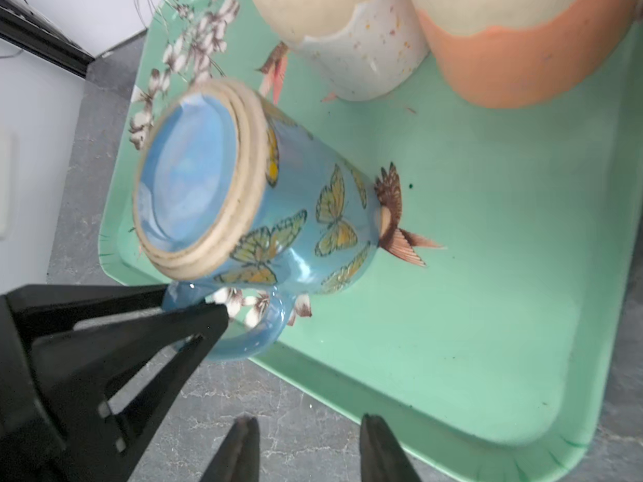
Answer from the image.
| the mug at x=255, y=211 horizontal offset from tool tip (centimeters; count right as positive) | -2 |
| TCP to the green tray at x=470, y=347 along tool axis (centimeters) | 7 |
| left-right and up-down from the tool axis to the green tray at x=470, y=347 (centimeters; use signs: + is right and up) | (8, -4) |
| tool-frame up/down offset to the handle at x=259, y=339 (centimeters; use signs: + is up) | -6 |
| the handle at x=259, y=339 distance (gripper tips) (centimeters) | 11 |
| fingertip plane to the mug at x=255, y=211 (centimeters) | 5 |
